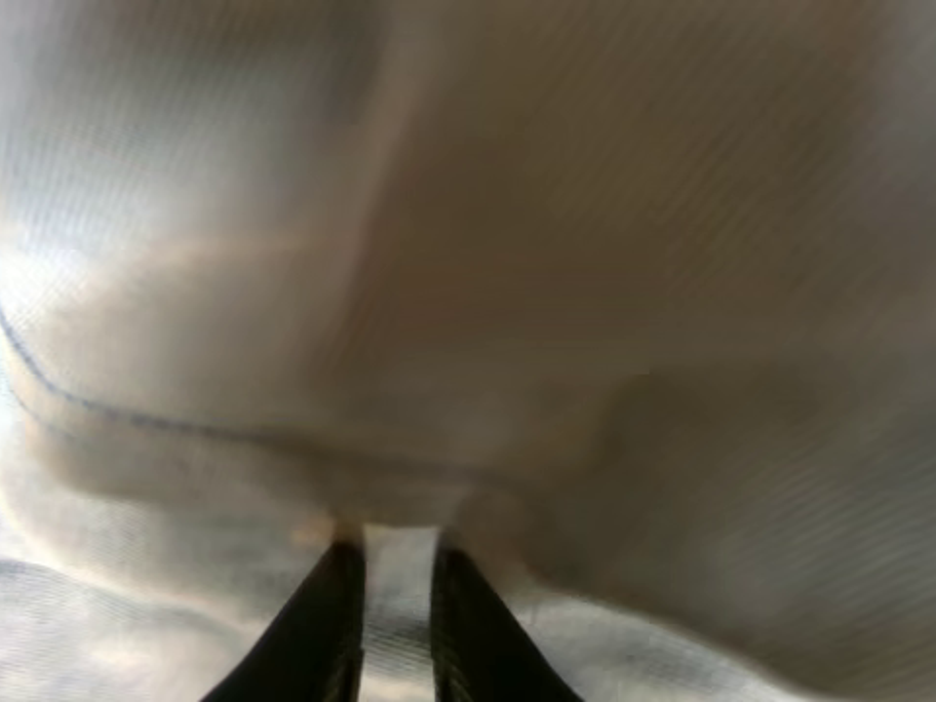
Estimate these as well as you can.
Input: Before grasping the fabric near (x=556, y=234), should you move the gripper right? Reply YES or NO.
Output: YES.
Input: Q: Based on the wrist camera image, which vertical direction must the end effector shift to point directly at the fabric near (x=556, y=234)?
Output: Up.
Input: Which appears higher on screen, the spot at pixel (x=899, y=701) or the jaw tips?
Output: The jaw tips.
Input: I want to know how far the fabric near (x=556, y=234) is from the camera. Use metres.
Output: 0.074 m.
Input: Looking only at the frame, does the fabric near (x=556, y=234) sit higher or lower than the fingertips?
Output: Higher.
